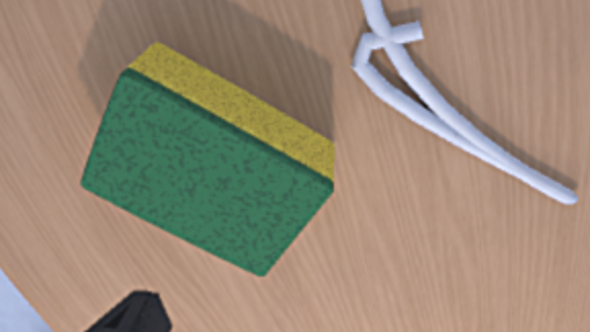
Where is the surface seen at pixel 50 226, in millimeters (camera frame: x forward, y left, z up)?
(241, 139, -30)

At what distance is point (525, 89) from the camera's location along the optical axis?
0.178 meters

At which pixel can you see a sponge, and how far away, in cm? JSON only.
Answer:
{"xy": [207, 160], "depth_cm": 16.8}

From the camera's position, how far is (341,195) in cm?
21.5

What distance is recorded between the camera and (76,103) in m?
0.200

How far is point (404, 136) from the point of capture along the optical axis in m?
0.196

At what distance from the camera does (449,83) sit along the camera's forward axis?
0.595ft

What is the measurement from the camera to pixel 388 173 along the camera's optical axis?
20.6cm

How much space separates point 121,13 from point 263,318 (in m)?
0.182

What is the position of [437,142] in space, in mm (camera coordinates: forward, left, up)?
(196, -61, 11)

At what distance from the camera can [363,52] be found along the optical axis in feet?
0.563

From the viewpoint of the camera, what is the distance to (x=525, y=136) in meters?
0.190
